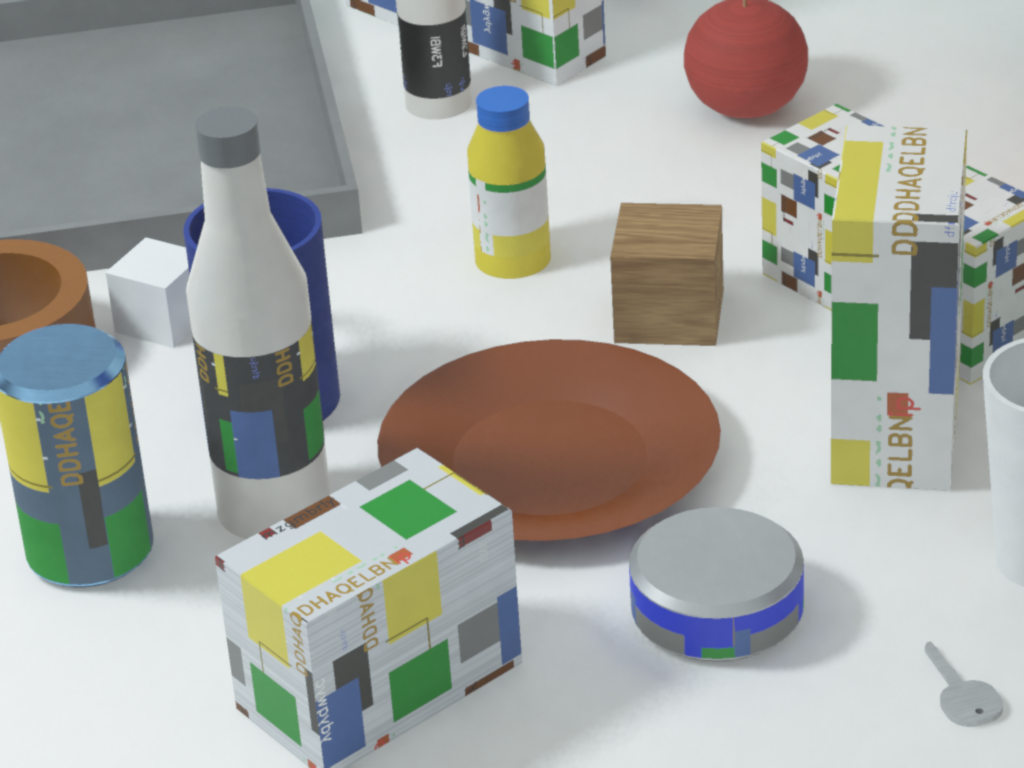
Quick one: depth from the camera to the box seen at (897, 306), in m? 1.50
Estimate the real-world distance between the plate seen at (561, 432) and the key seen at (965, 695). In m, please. 0.29
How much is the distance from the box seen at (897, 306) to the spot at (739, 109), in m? 0.39
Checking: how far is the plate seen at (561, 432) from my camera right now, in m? 1.61
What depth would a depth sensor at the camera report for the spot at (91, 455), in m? 1.48
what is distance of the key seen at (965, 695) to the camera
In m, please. 1.42
